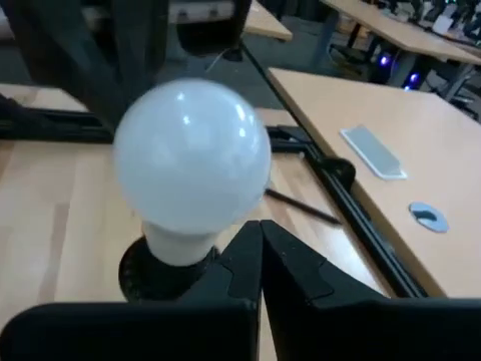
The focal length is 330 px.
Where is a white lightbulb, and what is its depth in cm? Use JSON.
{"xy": [192, 150], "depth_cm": 9.9}
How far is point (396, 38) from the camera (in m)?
2.24
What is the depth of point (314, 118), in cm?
80.4
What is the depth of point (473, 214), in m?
0.64
